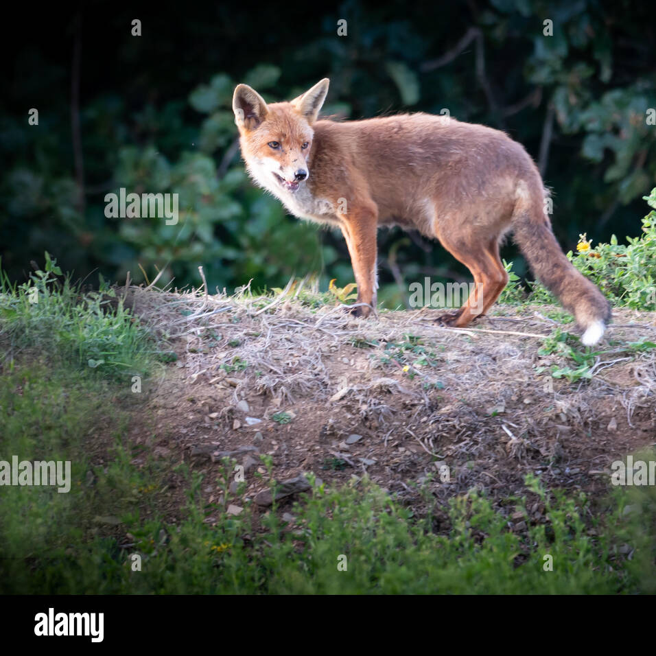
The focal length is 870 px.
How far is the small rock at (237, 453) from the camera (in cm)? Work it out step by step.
Opposite edges: (211, 457), (258, 447)
True span ≈ 22.7 cm
Span in the image = √((258 - 211)² + (457 - 447)²) = 48 px
Distance from the camera = focal length · true span / span in the image = 870 · 22.7 / 48 = 411.4 cm
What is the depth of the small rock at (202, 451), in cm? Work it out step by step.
Opposite edges: (190, 449), (217, 449)
True span ≈ 13.2 cm
Span in the image = 217 - 190 = 27 px
Distance from the camera = focal length · true span / span in the image = 870 · 13.2 / 27 = 425.3 cm
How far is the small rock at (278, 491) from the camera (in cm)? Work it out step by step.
Opposite edges: (254, 502), (308, 480)
True span ≈ 26.6 cm
Span in the image = √((308 - 254)² + (502 - 480)²) = 58 px
Distance from the camera = focal length · true span / span in the image = 870 · 26.6 / 58 = 399.0 cm
